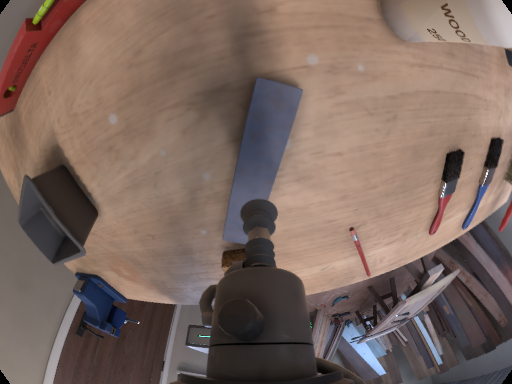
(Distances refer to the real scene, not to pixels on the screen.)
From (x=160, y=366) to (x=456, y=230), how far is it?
1723 mm

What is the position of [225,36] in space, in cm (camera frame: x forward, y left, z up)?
(10.9, 2.3, 12.0)

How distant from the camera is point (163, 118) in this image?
14.5 centimetres

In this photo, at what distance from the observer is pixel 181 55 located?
0.115 m

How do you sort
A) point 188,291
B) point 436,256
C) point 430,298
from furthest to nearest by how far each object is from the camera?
1. point 436,256
2. point 430,298
3. point 188,291

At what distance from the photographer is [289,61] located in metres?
0.121

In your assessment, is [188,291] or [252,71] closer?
[252,71]

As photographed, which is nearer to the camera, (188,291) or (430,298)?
(188,291)

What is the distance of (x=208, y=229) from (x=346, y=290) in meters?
2.670

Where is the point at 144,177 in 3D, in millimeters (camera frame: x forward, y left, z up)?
(178, 120, 16)

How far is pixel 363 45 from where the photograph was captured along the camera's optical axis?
0.106 m

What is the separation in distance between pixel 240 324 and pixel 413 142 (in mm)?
228

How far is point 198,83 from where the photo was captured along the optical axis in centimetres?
13.0

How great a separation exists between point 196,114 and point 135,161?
86 millimetres

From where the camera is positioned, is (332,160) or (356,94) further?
(332,160)

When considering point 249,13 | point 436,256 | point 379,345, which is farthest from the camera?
point 379,345

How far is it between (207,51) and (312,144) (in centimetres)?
12.0

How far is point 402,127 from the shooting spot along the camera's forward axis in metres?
0.144

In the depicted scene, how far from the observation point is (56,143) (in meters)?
0.145

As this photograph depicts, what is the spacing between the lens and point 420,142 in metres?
0.150

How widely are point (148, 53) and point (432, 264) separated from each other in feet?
12.222

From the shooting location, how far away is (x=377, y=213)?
206mm

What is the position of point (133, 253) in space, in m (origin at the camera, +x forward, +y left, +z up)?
(0.256, 0.205, -0.103)
